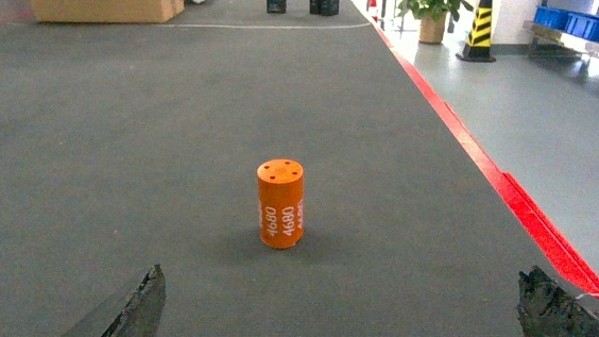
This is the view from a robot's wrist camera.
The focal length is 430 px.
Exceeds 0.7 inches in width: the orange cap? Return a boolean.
True

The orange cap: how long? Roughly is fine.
It comes to about 4 inches.

